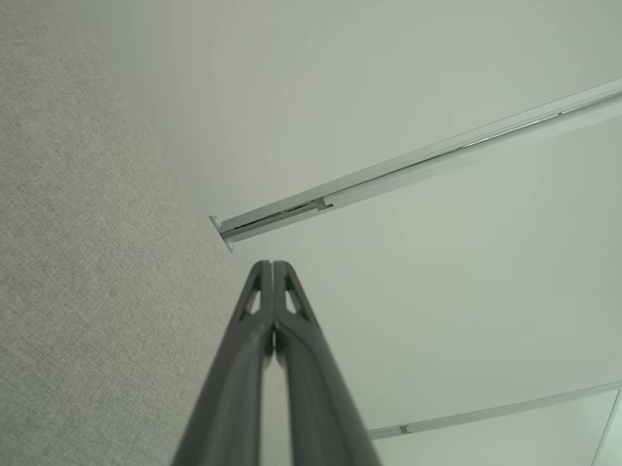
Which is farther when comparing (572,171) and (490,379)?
(490,379)

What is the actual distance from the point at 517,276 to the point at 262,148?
0.759 metres

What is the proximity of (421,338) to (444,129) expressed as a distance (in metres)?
0.632

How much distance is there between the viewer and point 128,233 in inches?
9.55

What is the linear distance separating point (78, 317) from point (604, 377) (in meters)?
1.597

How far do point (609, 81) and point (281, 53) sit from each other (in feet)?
2.141

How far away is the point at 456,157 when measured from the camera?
29.66 inches

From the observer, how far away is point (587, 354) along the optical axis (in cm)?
110.5

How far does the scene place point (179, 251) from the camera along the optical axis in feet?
1.010

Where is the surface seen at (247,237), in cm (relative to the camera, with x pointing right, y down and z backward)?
(-15.9, 1.1, -82.2)

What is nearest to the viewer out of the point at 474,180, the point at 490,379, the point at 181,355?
the point at 181,355

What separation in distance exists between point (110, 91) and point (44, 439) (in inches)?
11.52

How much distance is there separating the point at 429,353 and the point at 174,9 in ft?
3.691

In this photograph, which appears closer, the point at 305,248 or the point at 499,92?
the point at 499,92

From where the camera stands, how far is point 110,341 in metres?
0.191

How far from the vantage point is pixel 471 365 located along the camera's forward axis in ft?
3.630

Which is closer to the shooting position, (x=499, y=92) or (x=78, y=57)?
(x=78, y=57)

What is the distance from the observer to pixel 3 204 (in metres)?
0.153

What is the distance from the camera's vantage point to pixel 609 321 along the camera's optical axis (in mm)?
1029

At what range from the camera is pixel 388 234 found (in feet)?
2.756

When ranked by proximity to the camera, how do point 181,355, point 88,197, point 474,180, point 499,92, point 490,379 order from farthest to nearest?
point 490,379
point 474,180
point 499,92
point 181,355
point 88,197

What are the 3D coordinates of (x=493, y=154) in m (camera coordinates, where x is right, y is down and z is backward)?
(0.399, -0.172, -0.751)

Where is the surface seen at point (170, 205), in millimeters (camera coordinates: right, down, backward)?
(-145, -29, -330)
